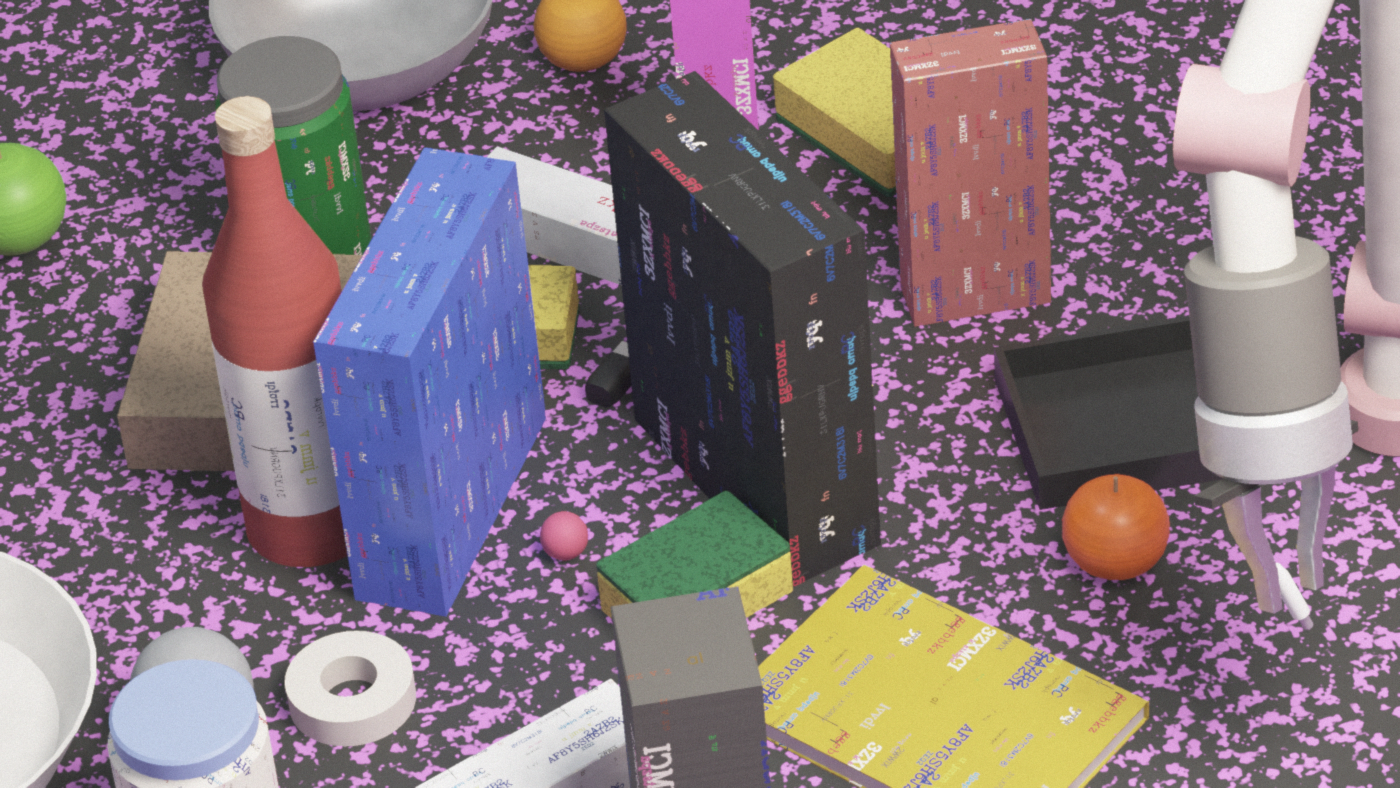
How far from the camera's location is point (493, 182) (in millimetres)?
2523

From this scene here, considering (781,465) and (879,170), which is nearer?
(781,465)

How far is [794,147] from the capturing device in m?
2.845

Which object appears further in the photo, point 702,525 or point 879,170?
point 879,170

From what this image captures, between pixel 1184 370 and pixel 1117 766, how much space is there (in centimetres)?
32.2

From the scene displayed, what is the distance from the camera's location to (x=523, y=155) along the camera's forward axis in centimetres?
285.7

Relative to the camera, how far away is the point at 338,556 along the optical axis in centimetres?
258.6

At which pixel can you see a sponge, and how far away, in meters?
[701, 559], 2.513 meters

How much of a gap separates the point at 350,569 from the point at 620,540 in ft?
0.519

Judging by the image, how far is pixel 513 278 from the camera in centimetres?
256.5

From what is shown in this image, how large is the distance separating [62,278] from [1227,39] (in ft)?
2.496

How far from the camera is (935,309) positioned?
8.862ft

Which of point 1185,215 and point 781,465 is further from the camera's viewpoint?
point 1185,215

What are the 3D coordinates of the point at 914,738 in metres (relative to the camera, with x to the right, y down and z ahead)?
(0.116, 0.186, 2.432)

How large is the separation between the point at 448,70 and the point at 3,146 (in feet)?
0.943

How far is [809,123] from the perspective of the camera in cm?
283.4

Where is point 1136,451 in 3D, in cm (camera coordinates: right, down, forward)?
(25.3, 3.3, 260.8)

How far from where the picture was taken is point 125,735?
2.354 m
